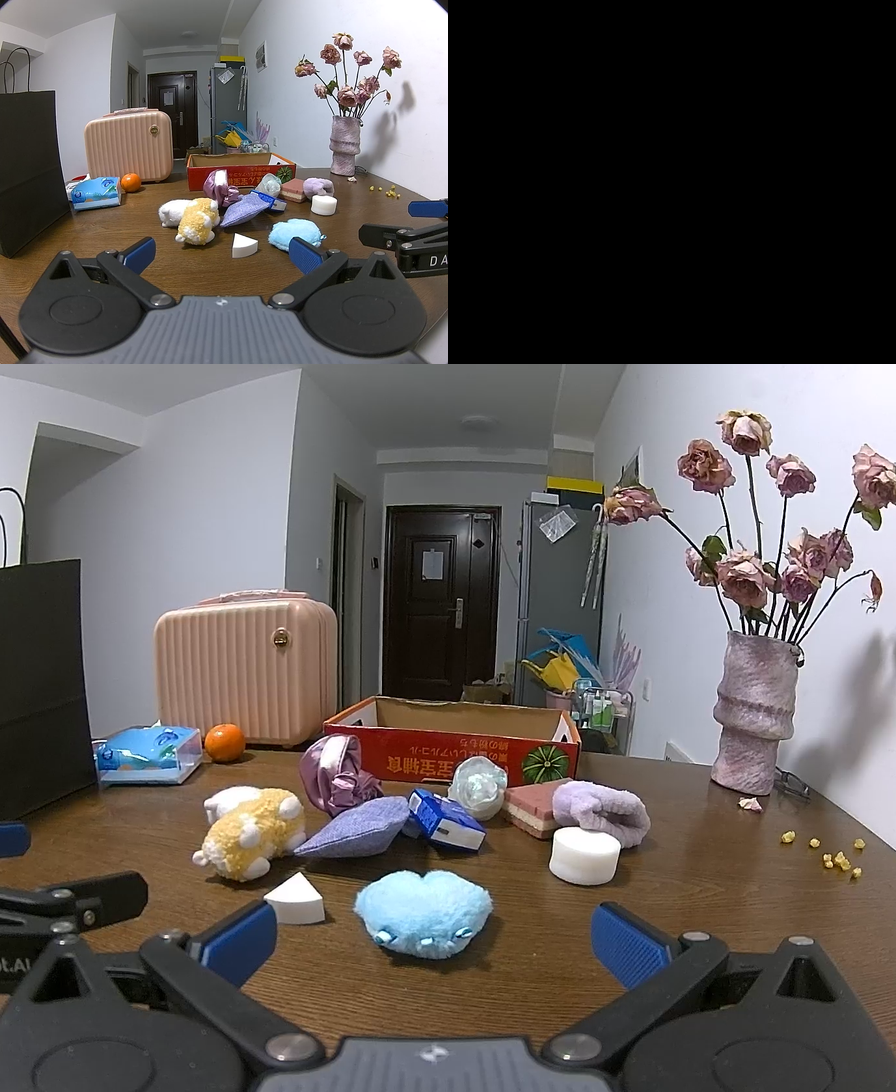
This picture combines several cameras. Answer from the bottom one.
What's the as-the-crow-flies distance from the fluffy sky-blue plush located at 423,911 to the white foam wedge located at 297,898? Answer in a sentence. The distance of the fluffy sky-blue plush located at 423,911 from the white foam wedge located at 297,898 is about 9.7 cm.
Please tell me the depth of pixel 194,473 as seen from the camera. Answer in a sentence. Looking through the camera, pixel 194,473 is about 267.8 cm away.
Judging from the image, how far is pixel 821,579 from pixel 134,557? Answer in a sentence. The distance from pixel 821,579 to pixel 134,557 is 378.5 cm.
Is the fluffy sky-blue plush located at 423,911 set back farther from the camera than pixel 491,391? no
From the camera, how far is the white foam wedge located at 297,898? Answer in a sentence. Measured from the camera, the white foam wedge located at 297,898 is 31.4 cm away.
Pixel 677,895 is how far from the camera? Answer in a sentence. The distance between the camera and pixel 677,895 comes out to 36.9 cm.
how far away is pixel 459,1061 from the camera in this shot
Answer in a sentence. The photo places pixel 459,1061 at a depth of 4.9 cm.
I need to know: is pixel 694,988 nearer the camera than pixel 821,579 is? yes
